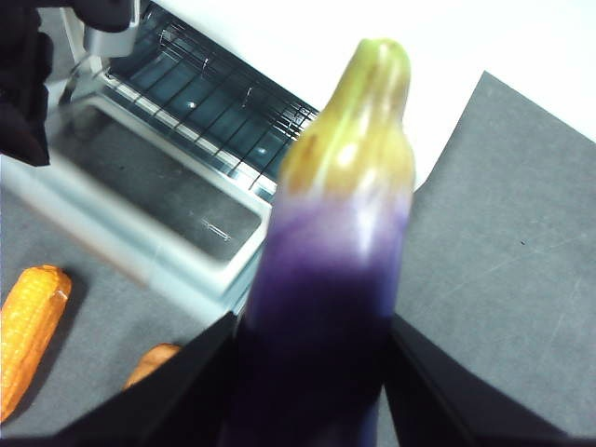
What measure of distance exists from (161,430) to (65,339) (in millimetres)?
373

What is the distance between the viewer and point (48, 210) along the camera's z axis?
16.83 inches

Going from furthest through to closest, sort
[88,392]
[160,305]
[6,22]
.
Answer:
[160,305] → [88,392] → [6,22]

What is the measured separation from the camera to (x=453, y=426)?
0.070 metres

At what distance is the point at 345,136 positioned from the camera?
97mm

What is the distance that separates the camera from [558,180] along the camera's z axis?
2.127 ft

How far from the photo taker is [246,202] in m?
0.491

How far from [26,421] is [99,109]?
32.9cm

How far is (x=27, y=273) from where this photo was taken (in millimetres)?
363

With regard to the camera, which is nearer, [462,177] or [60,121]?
[60,121]

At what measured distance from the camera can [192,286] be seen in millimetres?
434

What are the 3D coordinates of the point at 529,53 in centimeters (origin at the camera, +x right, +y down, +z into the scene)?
(35.1, -26.4, 66.1)

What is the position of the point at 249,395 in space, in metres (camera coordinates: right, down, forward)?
(-0.013, 0.040, 0.097)

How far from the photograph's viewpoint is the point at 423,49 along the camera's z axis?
1.226ft

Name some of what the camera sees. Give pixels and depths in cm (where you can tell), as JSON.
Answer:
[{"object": "eggplant", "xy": [335, 280], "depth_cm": 9.1}, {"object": "oven", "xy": [215, 112]}, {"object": "table", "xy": [503, 242], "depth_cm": 56.8}]

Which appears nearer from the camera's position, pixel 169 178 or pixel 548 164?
pixel 169 178

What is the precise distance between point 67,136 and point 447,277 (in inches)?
18.54

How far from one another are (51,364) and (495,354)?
0.464 metres
